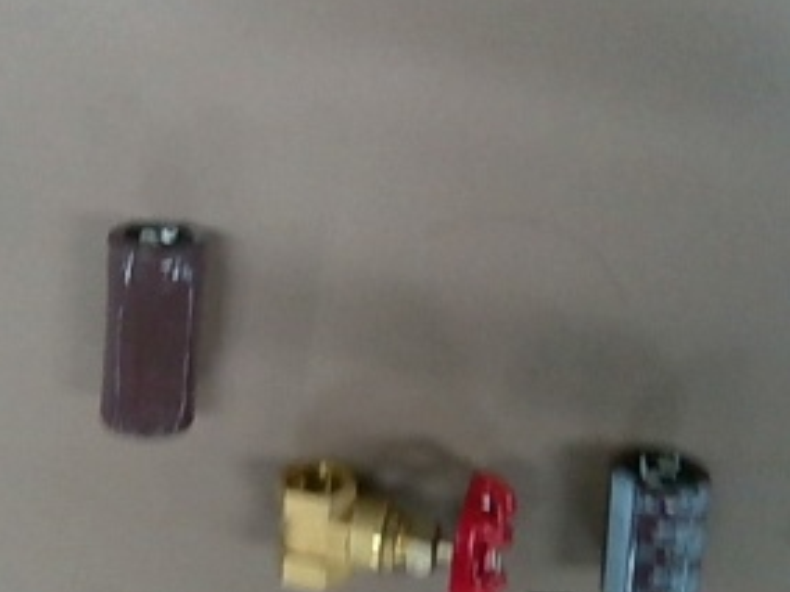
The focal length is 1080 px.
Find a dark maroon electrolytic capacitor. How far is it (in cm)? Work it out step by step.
Position in the image: (157, 259)
Edges: (150, 435), (156, 224)
Size in the image = √((156 − 150)² + (435 − 224)²) = 211 px
Real size ≈ 6.4 cm
Depth = focal length × real size ÷ size in the image = 1080 × 6.4 ÷ 211 = 32.8 cm
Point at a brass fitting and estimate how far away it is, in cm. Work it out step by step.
Position in the image: (340, 532)
Edges: (282, 528), (438, 528)
Size in the image = 438 − 282 = 156 px
Real size ≈ 4.9 cm
Depth = focal length × real size ÷ size in the image = 1080 × 4.9 ÷ 156 = 33.9 cm
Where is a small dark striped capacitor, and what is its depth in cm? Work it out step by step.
Position in the image: (657, 526)
Edges: (609, 530), (706, 537)
Size in the image = √((706 − 609)² + (537 − 530)²) = 97 px
Real size ≈ 2.9 cm
Depth = focal length × real size ÷ size in the image = 1080 × 2.9 ÷ 97 = 32.3 cm
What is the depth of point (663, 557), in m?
0.33
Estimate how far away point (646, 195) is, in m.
0.32
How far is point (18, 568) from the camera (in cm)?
37.6
